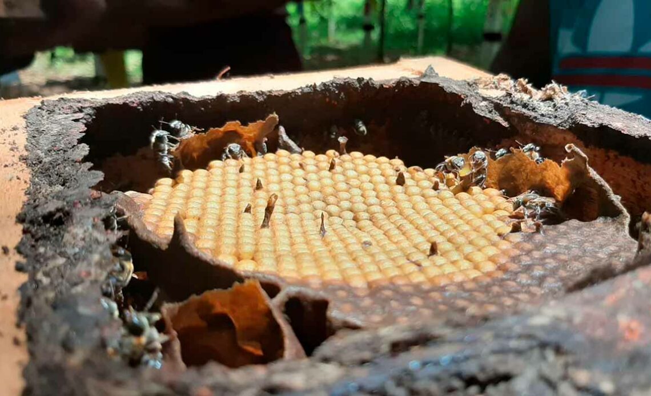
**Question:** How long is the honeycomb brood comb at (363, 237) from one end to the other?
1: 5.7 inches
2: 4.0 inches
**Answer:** 1

